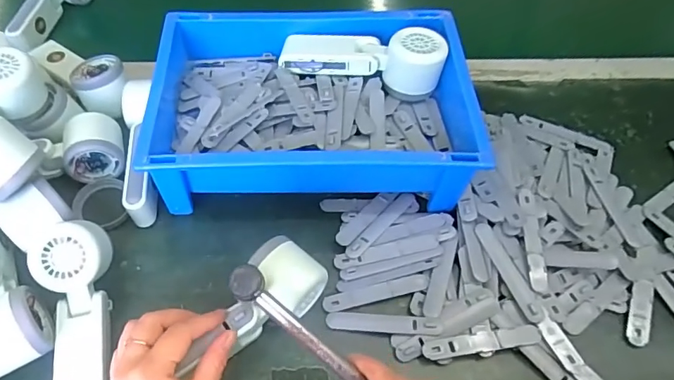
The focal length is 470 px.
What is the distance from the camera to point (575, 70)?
1.999 feet

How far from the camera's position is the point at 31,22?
565mm

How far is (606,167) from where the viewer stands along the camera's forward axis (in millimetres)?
523

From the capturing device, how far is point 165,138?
1.479 ft

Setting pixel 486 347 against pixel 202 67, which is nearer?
pixel 486 347

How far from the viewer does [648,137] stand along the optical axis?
1.858ft

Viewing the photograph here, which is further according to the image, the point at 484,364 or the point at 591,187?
the point at 591,187

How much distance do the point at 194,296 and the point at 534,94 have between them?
1.470 ft

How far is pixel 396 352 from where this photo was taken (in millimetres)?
393

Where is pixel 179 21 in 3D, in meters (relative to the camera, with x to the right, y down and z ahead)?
(-0.171, -0.180, 0.493)

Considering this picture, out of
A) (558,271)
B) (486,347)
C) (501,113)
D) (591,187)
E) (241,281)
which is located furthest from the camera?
(501,113)

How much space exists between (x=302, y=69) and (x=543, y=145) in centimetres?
26.7

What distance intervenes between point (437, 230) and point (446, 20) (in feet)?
0.73

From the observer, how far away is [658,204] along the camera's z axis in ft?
1.65

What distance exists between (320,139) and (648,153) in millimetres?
361

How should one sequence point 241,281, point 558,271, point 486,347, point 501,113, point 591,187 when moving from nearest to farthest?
point 241,281, point 486,347, point 558,271, point 591,187, point 501,113

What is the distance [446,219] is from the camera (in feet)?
1.53

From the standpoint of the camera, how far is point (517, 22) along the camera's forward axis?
1381 millimetres

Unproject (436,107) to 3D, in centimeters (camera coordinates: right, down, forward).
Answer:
(10.0, -8.5, 51.4)

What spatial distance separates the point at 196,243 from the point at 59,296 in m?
0.13

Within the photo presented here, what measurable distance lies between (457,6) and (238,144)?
4.016 ft

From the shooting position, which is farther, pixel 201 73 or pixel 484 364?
pixel 201 73

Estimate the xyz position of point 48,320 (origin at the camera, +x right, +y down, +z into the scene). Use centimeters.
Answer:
(-24.7, 11.1, 37.0)
